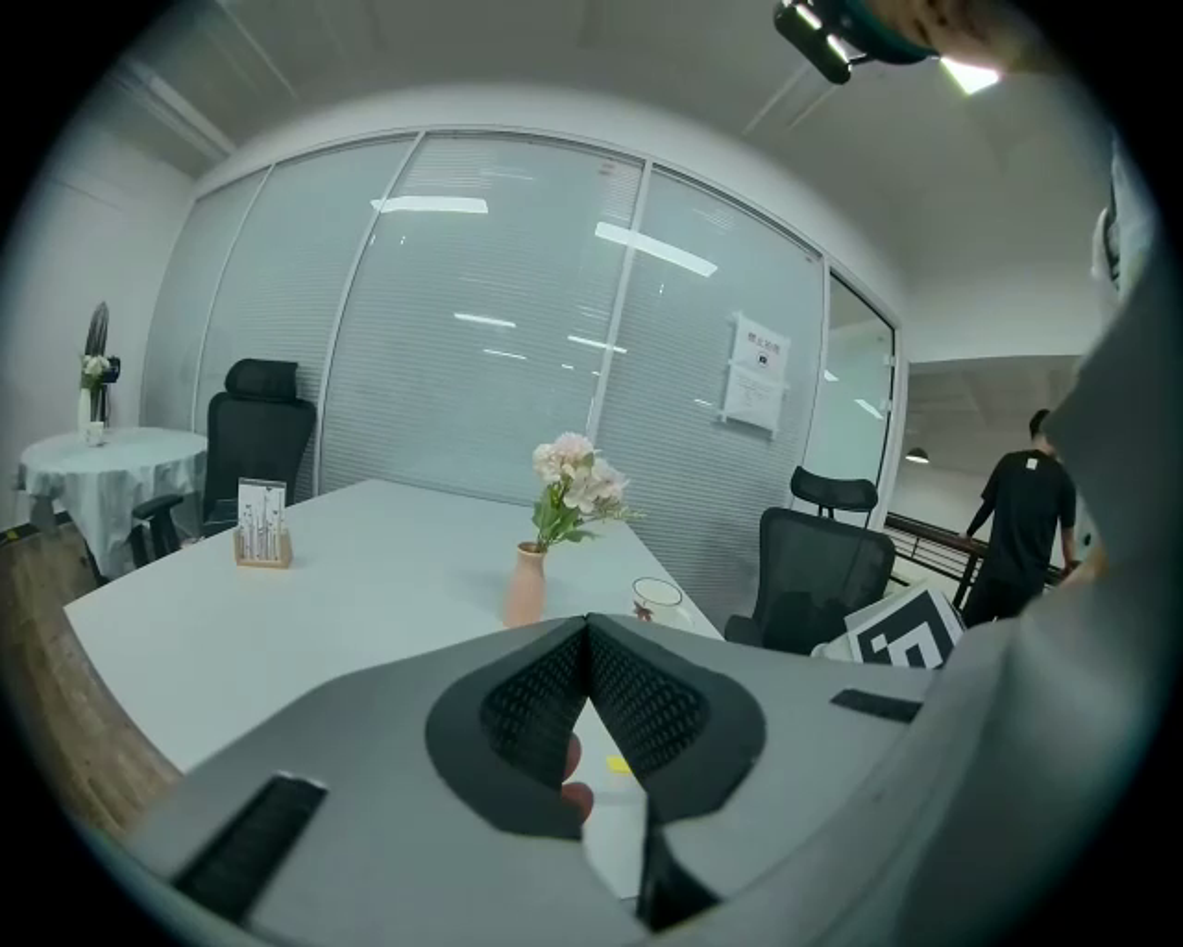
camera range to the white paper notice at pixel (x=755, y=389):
115.5 centimetres.
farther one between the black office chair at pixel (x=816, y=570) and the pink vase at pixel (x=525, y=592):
The black office chair.
